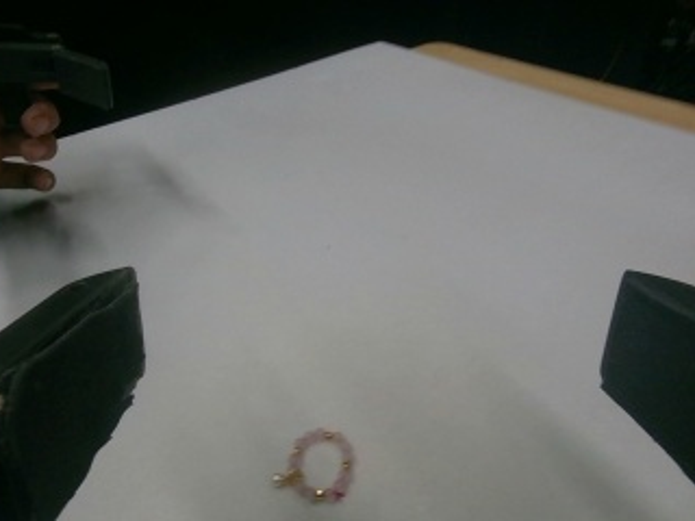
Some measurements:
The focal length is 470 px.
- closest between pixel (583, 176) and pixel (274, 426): pixel (274, 426)
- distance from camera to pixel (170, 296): 25.6 cm
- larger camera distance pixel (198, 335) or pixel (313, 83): pixel (313, 83)
